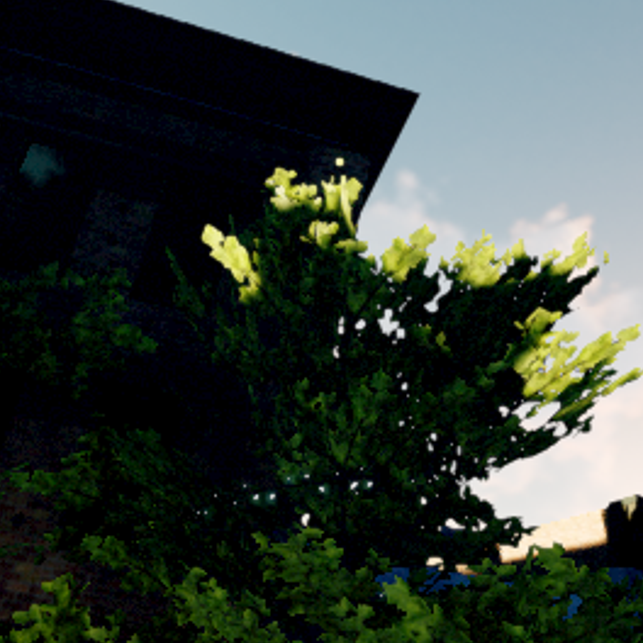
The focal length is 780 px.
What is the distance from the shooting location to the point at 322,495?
5383 millimetres

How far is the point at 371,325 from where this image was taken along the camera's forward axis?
20.2 ft

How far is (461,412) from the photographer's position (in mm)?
4448

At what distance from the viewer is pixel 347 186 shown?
6686 millimetres

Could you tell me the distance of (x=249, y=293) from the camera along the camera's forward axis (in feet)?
16.8

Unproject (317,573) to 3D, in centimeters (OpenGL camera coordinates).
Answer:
(0, -144, -446)

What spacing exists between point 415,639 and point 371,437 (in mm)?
1317

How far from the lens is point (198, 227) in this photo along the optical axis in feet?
34.3

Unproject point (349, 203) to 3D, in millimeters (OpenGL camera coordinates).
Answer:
(264, 1013, -6701)

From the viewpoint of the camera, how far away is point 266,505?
7764 mm

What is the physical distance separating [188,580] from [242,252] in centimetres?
207

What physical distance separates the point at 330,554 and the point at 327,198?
3.23 metres

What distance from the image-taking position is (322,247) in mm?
5079

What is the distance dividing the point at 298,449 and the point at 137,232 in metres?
5.20

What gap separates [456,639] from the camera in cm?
401

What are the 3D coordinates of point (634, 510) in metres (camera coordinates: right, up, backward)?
(4.61, -2.77, -11.12)
